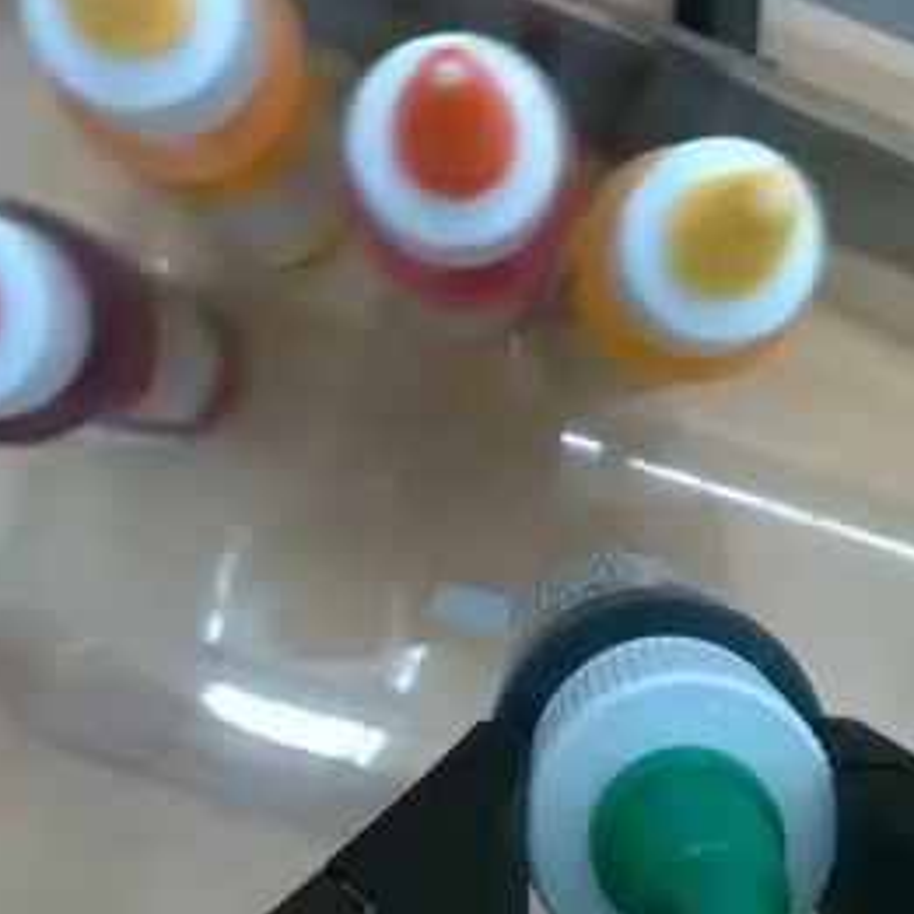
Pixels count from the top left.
In reality, the yellow-tipped bottle near (702, 250) is 1.2 inches wide.
